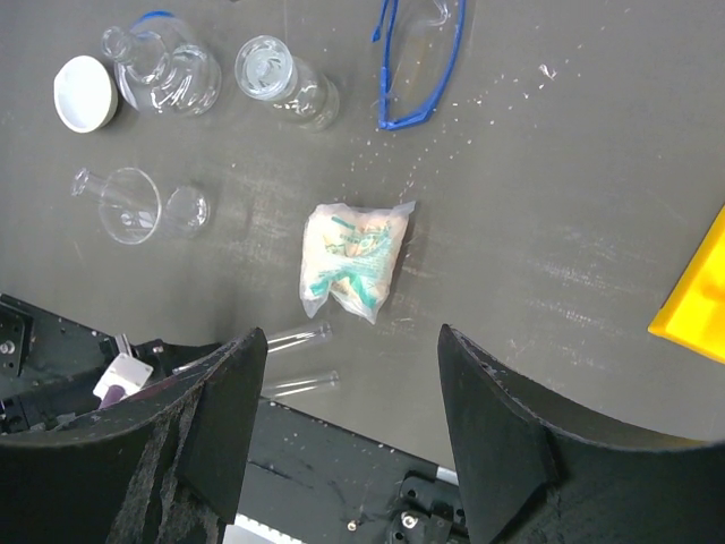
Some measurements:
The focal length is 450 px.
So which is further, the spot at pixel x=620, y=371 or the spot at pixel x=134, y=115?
spot at pixel x=134, y=115
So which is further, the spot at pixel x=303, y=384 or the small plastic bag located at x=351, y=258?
spot at pixel x=303, y=384
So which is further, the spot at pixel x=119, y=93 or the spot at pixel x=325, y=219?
spot at pixel x=119, y=93
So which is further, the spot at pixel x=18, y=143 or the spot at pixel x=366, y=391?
spot at pixel x=18, y=143
